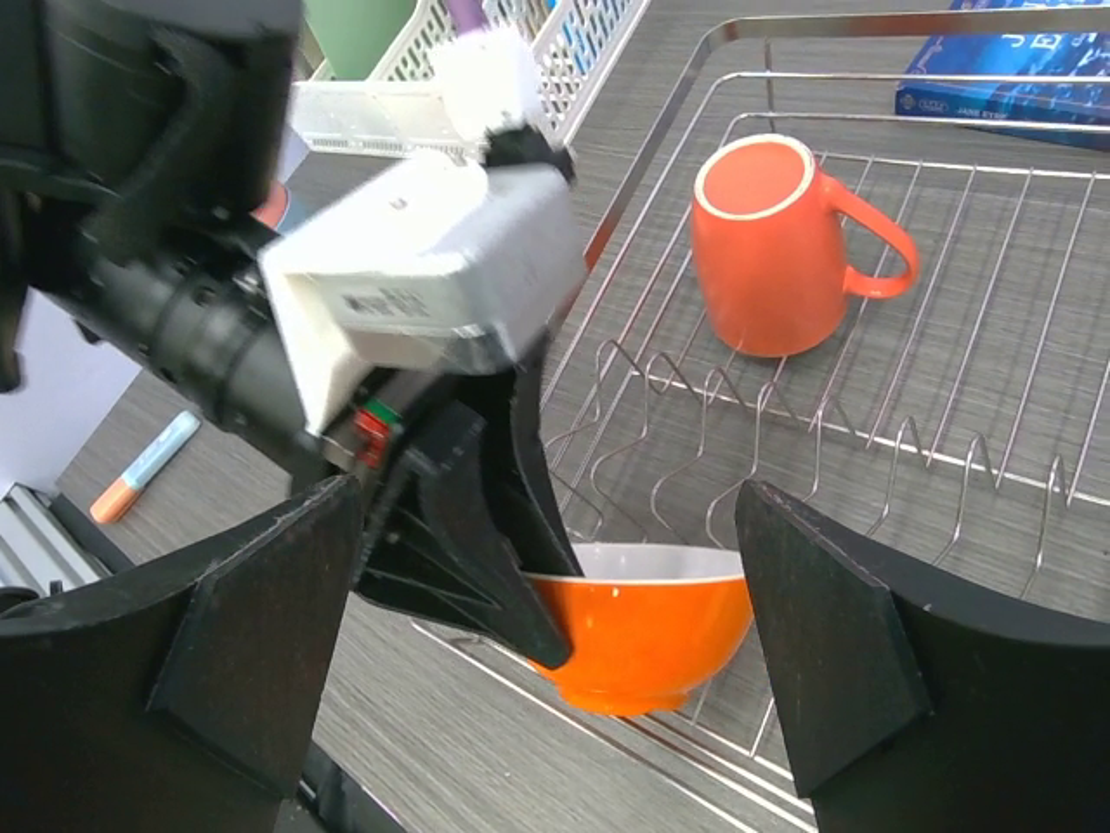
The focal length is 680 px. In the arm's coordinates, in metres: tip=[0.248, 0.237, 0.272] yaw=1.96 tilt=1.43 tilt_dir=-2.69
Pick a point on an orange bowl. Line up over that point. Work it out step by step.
Orange bowl: at (656, 616)
Spot straight below the gripper: (663, 613)
Offset right in the picture ≈ -0.003 m
Offset up in the picture ≈ -0.001 m
Picture right, in the arm's axes = (cos(yaw), sin(yaw)) = (cos(1.96), sin(1.96)) = (-0.379, 0.925)
Picture up, in the arm's axes = (-sin(yaw), cos(yaw)) = (-0.925, -0.379)
Move = offset right × picture right + offset up × picture up = -0.003 × (-0.379, 0.925) + (-0.001) × (-0.925, -0.379) = (0.002, -0.002) m
Target = tip + move = (0.248, 0.237) + (0.002, -0.002) = (0.250, 0.235) m
Distance to move = √(0.002² + (-0.002)²) = 0.003 m
Already lined up (within 0.02 m)? 0.003 < 0.02, so yes
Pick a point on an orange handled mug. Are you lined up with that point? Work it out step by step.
Orange handled mug: at (776, 278)
Spot straight below the gripper: (663, 613)
Offset right in the picture ≈ 0.058 m
Offset up in the picture ≈ 0.174 m
Picture right, in the arm's axes = (cos(yaw), sin(yaw)) = (cos(1.96), sin(1.96)) = (-0.379, 0.925)
Picture up, in the arm's axes = (-sin(yaw), cos(yaw)) = (-0.925, -0.379)
Move = offset right × picture right + offset up × picture up = 0.058 × (-0.379, 0.925) + 0.174 × (-0.925, -0.379) = (-0.183, -0.012) m
Target = tip + move = (0.248, 0.237) + (-0.183, -0.012) = (0.065, 0.225) m
Distance to move = √((-0.183)² + (-0.012)²) = 0.183 m
Lined up (within 0.02 m)? 0.183 ≥ 0.02, so no
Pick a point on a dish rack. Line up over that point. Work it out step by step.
Dish rack: at (942, 426)
Spot straight below the gripper: (663, 613)
Offset right in the picture ≈ 0.128 m
Offset up in the picture ≈ 0.125 m
Picture right, in the arm's axes = (cos(yaw), sin(yaw)) = (cos(1.96), sin(1.96)) = (-0.379, 0.925)
Picture up, in the arm's axes = (-sin(yaw), cos(yaw)) = (-0.925, -0.379)
Move = offset right × picture right + offset up × picture up = 0.128 × (-0.379, 0.925) + 0.125 × (-0.925, -0.379) = (-0.164, 0.071) m
Target = tip + move = (0.248, 0.237) + (-0.164, 0.071) = (0.084, 0.308) m
Distance to move = √((-0.164)² + 0.071²) = 0.179 m
Already lined up (within 0.02 m)? 0.179 ≥ 0.02, so no
